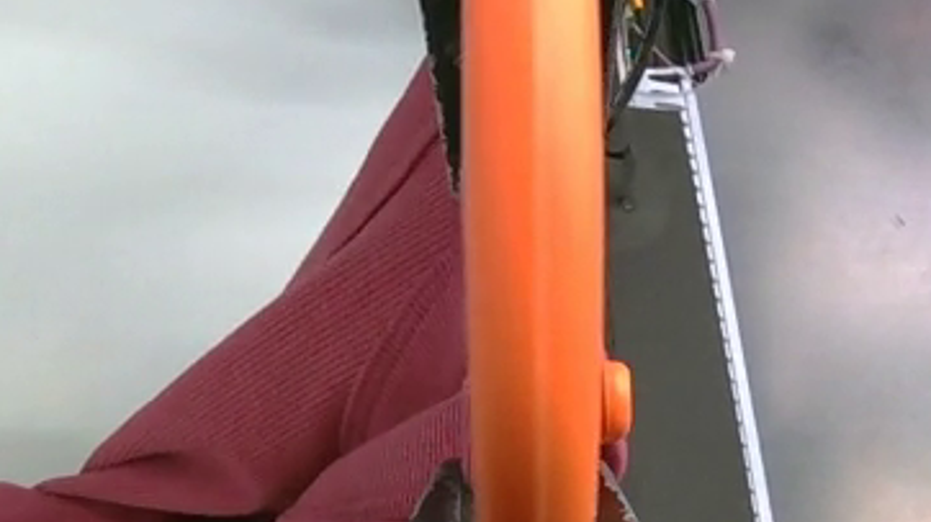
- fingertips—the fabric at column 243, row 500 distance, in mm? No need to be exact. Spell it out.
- Two hundred six millimetres.
